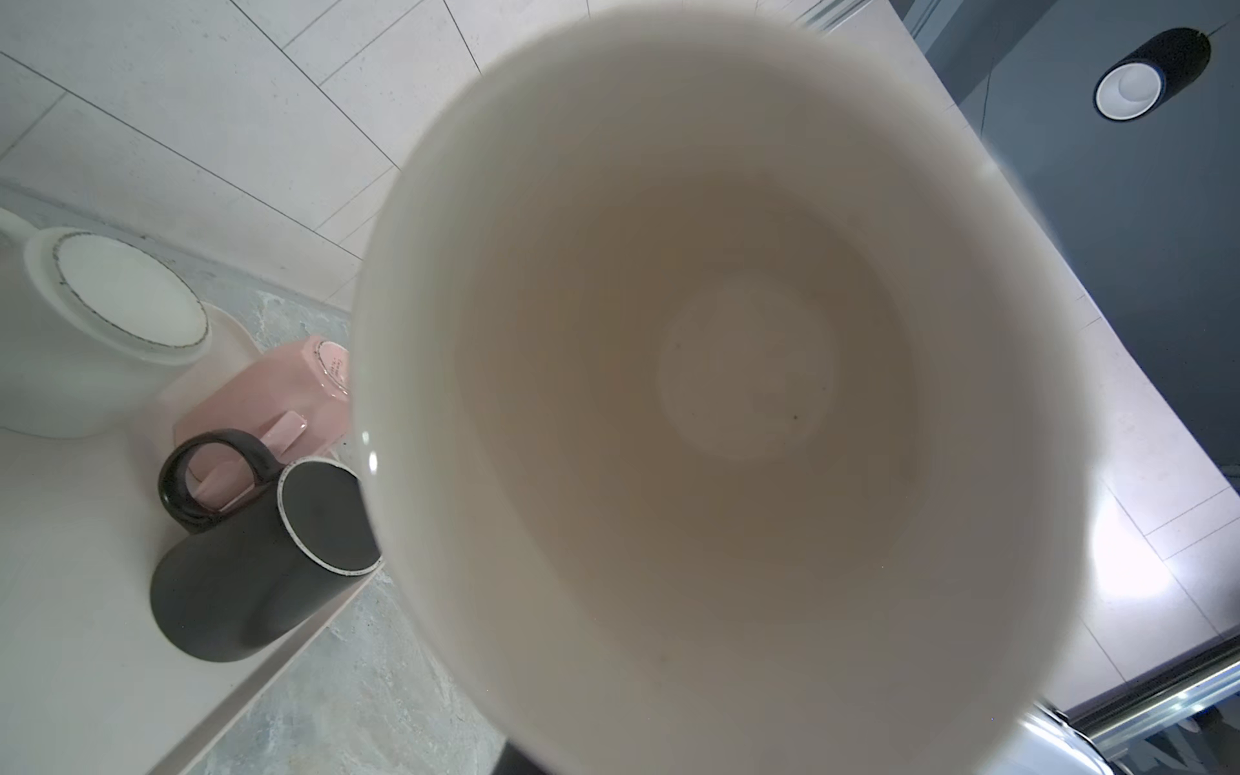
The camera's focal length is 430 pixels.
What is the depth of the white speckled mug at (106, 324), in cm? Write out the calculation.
Real span ≈ 10.3 cm
Opposite edges: (106, 236), (106, 429)
Span in the image = 429 - 236 = 193 px
Distance = focal length · real span / span in the image = 430 · 10.3 / 193 = 22.9 cm
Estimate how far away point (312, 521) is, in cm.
24.8
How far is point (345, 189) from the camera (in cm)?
47.3
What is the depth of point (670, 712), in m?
0.06
